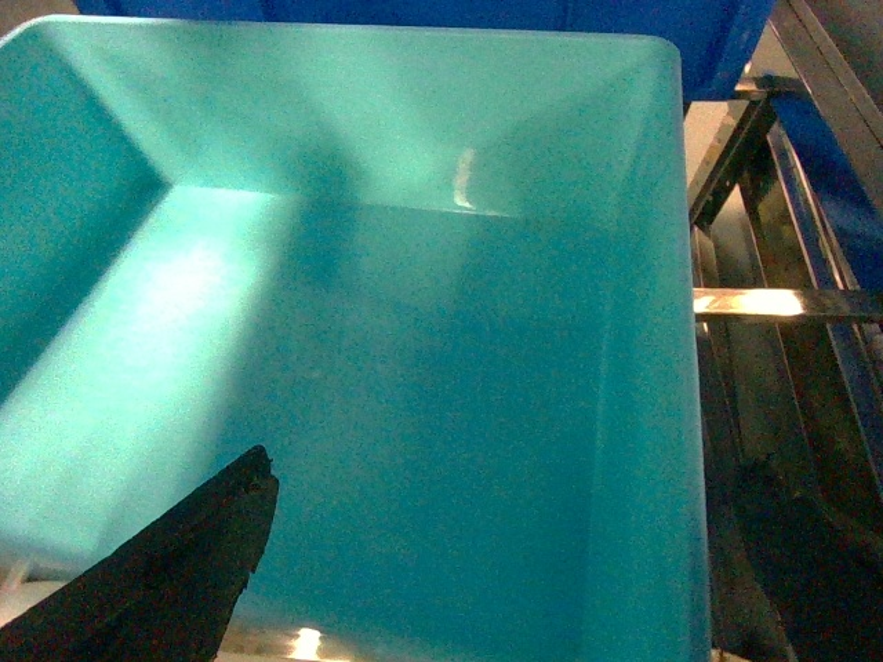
Q1. Tell me how much farther the gripper must advance to line up with the bin near column 414, row 316. Roughly is fine.
A1. roughly 0.18m

Q2. Which way is the bin near column 414, row 316 from the fingertips, left or right, and how far? Roughly is fine.
A2. 0.03m to the left

